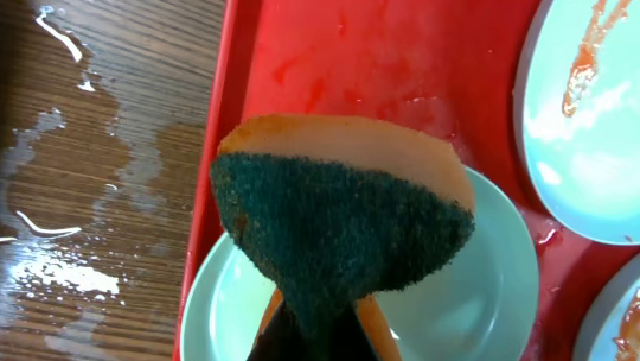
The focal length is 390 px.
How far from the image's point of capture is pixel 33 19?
0.486 feet

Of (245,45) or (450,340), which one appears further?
(450,340)

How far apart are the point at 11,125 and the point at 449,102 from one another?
0.194 meters

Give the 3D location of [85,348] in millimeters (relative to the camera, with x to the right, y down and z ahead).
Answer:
(-116, 83, 187)

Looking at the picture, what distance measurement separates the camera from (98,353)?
189mm

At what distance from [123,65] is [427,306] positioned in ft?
0.640

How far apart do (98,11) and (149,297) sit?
0.425ft

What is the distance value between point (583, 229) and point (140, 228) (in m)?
0.234

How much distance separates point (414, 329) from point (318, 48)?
0.531 ft

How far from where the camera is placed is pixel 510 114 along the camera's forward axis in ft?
0.649

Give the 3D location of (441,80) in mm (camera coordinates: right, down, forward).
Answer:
(58, -48, 185)

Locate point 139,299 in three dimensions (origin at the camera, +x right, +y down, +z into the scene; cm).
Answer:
(-8.8, 5.8, 18.6)

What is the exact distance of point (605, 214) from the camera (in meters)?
0.220

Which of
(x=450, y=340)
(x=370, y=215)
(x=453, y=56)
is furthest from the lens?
(x=450, y=340)

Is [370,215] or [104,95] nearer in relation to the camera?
[370,215]

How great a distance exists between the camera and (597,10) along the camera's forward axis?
0.181 m

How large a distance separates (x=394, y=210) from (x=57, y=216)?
16.4 centimetres

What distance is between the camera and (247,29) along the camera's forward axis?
6.40 inches

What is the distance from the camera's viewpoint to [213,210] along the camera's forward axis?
17.6 centimetres

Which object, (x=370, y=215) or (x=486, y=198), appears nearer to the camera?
(x=370, y=215)

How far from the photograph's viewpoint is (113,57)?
6.18 inches

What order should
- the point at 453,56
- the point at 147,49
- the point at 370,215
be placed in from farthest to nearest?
the point at 453,56 > the point at 147,49 > the point at 370,215

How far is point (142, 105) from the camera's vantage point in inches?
6.45
